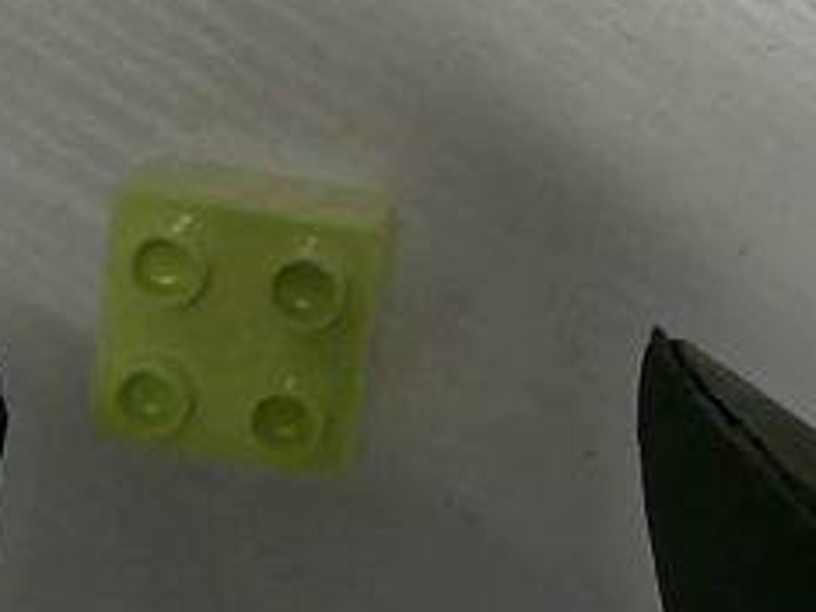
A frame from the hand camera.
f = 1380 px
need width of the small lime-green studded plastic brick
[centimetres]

3.1 centimeters

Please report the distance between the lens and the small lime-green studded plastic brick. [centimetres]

15.8 centimeters

